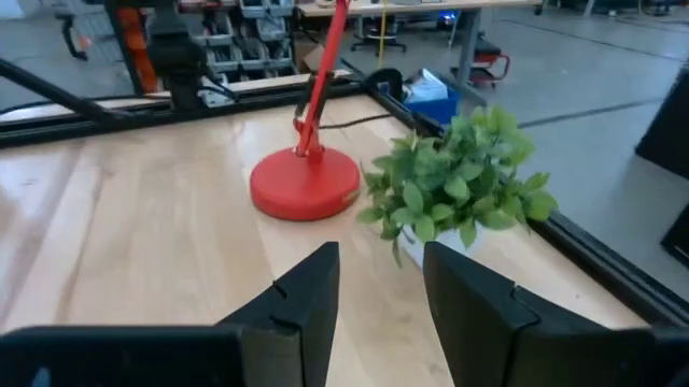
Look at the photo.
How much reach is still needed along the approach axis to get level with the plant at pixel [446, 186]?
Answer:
about 15.2 centimeters
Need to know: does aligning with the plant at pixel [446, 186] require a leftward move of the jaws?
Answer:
no
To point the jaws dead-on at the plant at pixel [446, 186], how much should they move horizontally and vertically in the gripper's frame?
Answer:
6.4 centimeters right, 3.0 centimeters down
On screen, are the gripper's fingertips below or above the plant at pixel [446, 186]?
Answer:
below
